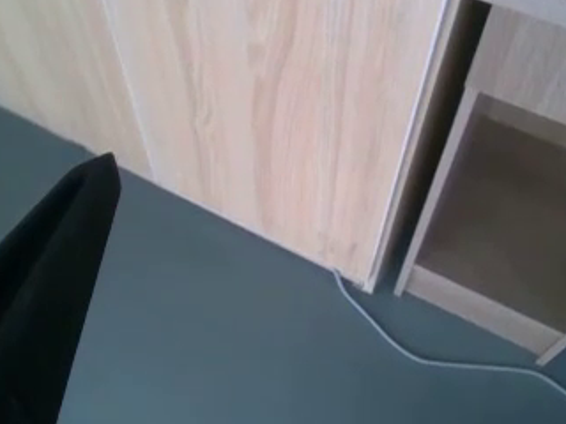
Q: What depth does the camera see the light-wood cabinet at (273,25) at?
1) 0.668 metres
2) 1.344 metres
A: 1
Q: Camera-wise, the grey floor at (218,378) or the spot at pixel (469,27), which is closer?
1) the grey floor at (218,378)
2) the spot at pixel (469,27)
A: 2
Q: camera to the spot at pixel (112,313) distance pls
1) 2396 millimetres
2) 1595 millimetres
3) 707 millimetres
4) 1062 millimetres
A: 4
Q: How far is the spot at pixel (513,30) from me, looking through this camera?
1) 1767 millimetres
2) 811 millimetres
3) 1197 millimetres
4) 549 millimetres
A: 4
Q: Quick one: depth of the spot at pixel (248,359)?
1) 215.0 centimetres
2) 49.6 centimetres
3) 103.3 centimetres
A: 3
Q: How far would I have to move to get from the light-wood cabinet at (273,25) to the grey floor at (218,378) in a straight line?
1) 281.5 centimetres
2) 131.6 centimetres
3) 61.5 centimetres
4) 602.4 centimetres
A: 3
